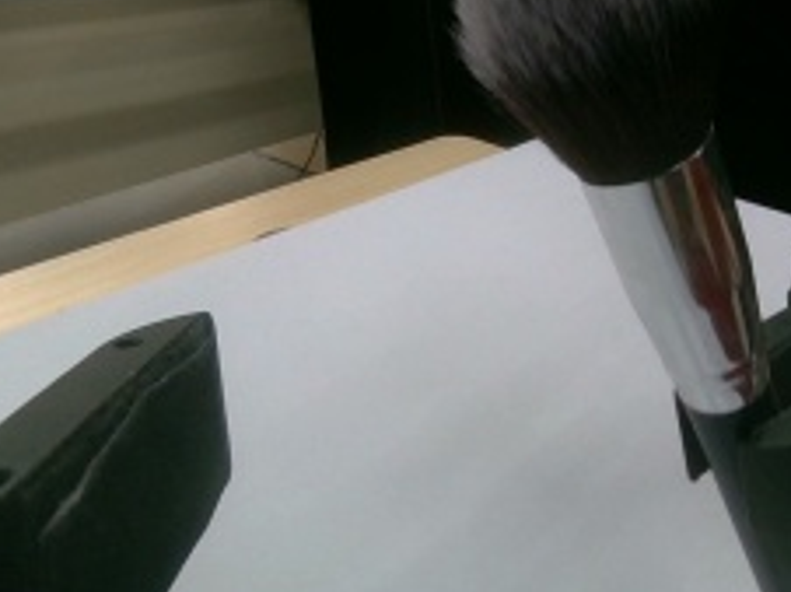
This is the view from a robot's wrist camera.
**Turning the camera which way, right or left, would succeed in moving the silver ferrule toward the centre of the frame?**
right

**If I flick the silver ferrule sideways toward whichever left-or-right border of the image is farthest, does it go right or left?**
left

